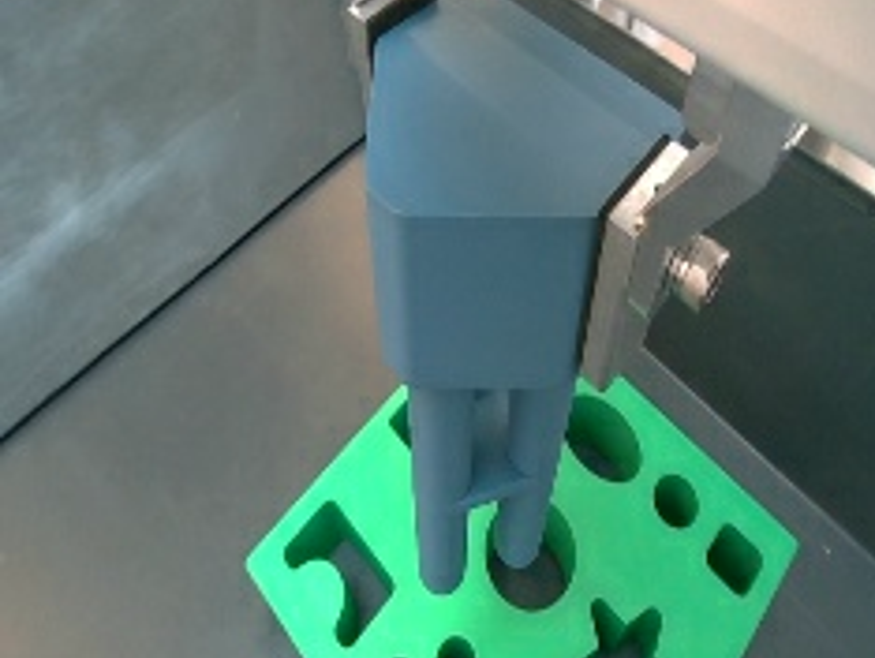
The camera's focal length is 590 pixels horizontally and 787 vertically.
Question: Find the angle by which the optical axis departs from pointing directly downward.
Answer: 37°

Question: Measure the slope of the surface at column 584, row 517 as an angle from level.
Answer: 1°

